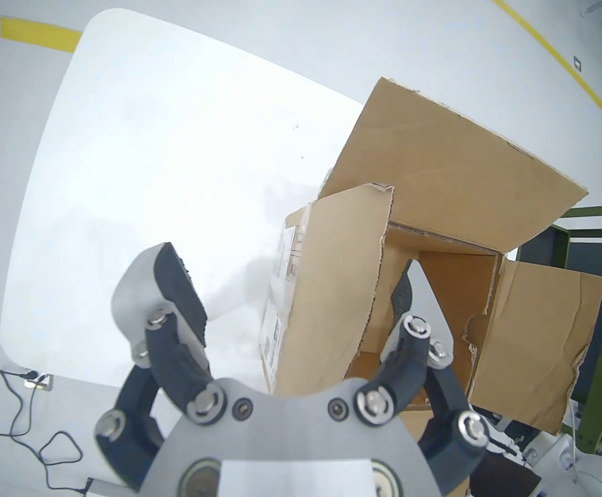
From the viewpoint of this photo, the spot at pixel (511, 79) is 1.061 m away.
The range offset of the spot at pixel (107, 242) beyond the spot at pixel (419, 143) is 0.144 m.
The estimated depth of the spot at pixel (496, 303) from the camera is 0.319 m.
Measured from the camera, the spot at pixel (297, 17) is 0.752 m away.
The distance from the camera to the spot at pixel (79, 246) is 0.322 m.
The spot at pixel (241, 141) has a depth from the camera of 0.373 m.
